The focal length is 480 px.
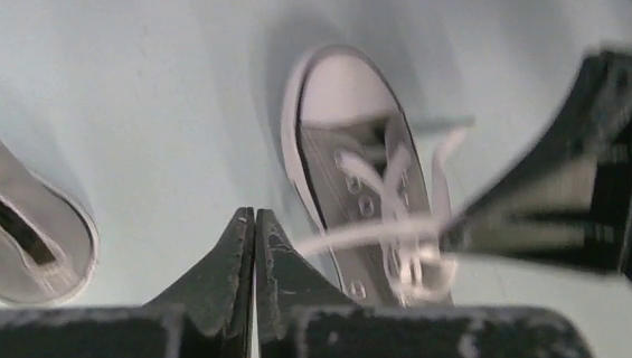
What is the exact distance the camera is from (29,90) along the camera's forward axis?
283 mm

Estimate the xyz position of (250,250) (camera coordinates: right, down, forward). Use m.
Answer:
(-0.015, 0.016, 0.108)

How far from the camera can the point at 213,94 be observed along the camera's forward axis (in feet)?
1.05

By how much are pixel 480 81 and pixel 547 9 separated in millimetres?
102

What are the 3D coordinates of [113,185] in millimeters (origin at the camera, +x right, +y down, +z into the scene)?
(-128, 4, 292)

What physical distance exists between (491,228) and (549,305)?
0.17 meters

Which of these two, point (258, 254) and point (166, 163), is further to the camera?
point (166, 163)

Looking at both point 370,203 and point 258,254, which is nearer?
point 258,254

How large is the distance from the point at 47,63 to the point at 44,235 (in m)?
0.13

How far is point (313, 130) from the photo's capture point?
298mm

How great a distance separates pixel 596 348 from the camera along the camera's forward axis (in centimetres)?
38.8

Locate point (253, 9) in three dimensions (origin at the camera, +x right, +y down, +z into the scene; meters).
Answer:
(-0.046, -0.123, 0.341)

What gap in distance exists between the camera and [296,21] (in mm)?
351

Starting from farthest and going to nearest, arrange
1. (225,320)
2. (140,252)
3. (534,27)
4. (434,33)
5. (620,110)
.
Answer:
(534,27) > (434,33) > (140,252) > (620,110) > (225,320)

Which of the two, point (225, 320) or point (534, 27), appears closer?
point (225, 320)

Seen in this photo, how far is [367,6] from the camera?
0.37 m

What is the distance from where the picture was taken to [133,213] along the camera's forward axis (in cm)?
29.3

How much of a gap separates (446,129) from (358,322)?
0.36 m

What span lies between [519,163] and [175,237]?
0.20 m

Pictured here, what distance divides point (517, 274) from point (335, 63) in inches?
8.25

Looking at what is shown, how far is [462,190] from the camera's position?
373 millimetres

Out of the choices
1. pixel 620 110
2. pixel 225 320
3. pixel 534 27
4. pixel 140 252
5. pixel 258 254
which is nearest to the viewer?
pixel 225 320

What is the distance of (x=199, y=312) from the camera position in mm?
73
